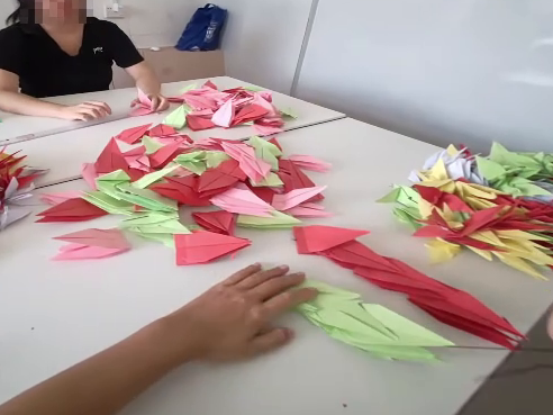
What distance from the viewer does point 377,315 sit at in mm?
465

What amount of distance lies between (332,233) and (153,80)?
94.0cm

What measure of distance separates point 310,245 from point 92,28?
3.708ft

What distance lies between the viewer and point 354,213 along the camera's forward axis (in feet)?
2.20

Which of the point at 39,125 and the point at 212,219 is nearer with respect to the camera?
the point at 212,219

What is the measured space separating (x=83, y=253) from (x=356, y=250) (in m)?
0.39

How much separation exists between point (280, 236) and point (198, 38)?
7.088 ft

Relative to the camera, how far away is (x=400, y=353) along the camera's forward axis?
457 mm

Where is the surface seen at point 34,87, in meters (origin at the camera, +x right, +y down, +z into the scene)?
(-0.814, -0.522, 0.992)

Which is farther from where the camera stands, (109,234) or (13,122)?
(13,122)

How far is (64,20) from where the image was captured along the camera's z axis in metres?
0.85

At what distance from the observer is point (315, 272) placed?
0.54 m

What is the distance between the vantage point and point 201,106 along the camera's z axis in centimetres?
95.7

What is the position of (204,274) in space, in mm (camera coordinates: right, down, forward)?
(-96, 112, 494)

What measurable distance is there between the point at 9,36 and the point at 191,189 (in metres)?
0.97

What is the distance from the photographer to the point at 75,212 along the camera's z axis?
54.1cm

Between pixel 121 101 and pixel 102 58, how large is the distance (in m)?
0.36

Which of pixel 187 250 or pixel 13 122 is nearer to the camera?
pixel 187 250

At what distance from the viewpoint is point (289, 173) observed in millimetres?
691

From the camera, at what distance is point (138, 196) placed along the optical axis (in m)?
0.56

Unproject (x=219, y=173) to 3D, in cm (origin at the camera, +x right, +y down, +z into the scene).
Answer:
(-10.3, -8.0, 64.9)
